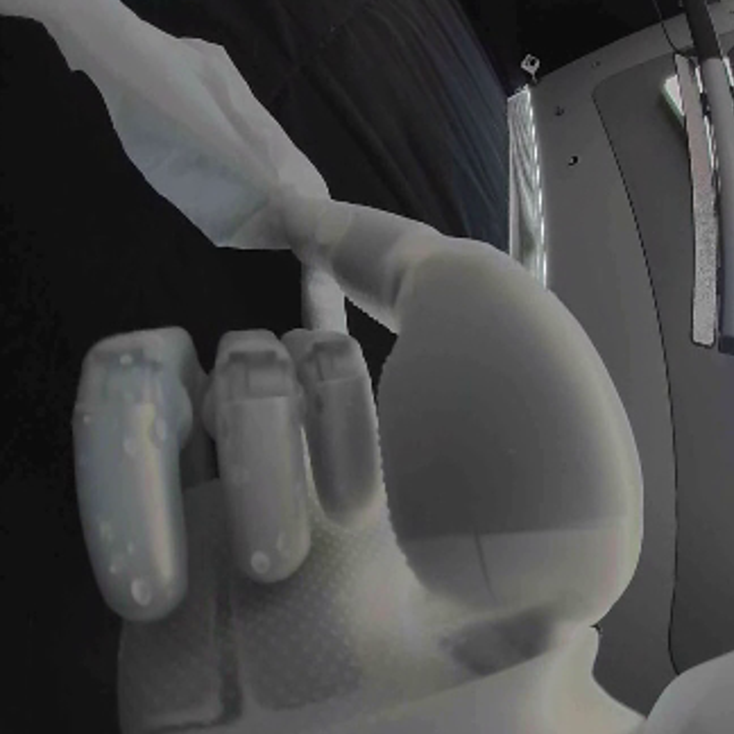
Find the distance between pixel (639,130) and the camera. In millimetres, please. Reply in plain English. The estimated depth of pixel (639,130) from the camera is 1140 millimetres.
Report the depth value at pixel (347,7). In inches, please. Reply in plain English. The estimated depth of pixel (347,7) from the camera is 30.2 inches.
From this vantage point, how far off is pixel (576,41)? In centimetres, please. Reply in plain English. The distance between the lens and pixel (576,41) is 152.5 centimetres.
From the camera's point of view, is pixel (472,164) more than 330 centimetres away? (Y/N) N
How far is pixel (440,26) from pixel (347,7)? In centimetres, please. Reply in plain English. The direct distance between pixel (440,26) and pixel (347,7) works out to 94.8 centimetres.
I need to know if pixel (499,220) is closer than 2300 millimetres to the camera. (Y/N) Y
